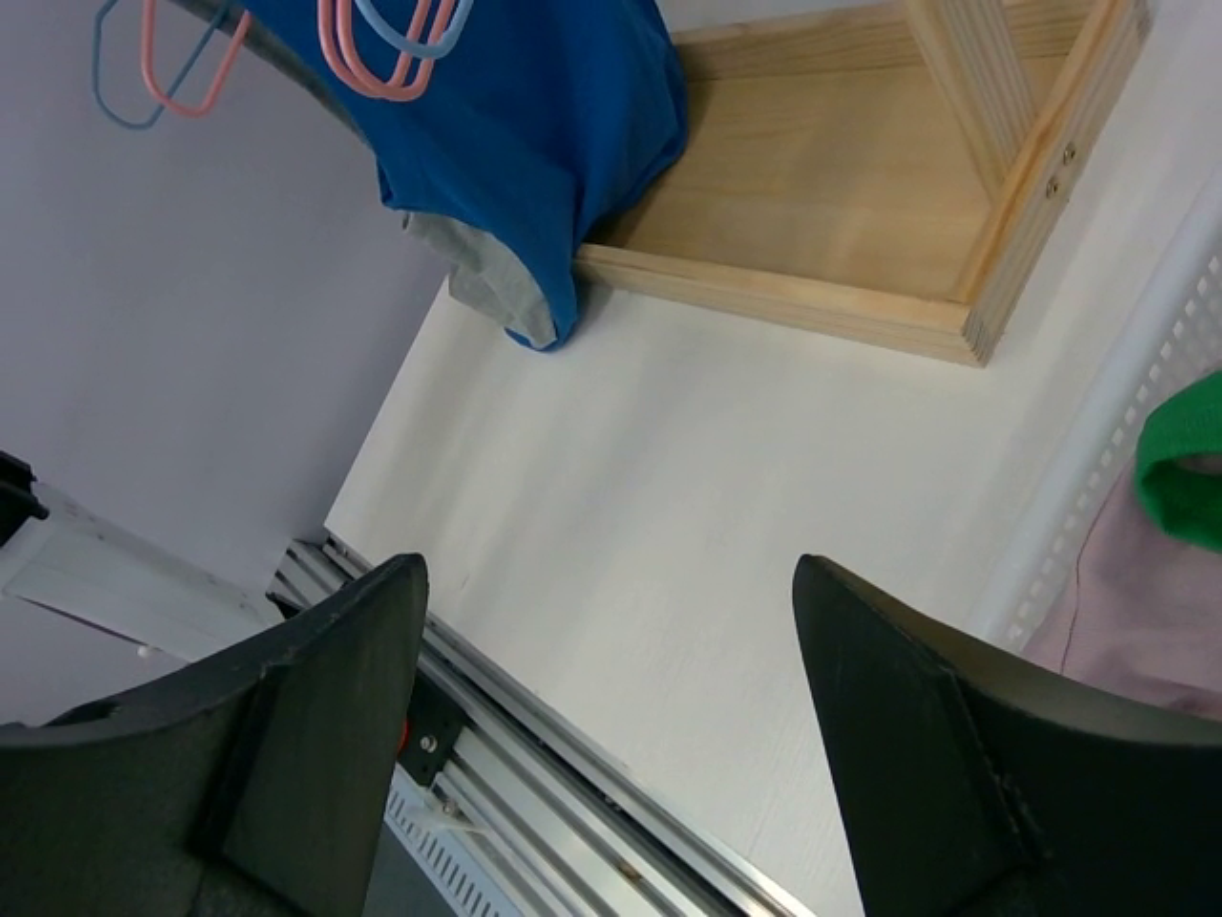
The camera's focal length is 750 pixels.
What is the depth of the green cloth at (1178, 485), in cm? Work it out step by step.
Physical size ≈ 5.6 cm
Edges: (1178, 396), (1178, 537)
Size in the image = 537 − 396 = 141 px
Distance from the camera = focal length × physical size / size in the image = 750 × 5.6 / 141 = 29.8 cm
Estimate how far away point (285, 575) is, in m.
0.89
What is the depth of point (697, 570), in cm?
53.0
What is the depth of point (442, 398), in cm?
81.1
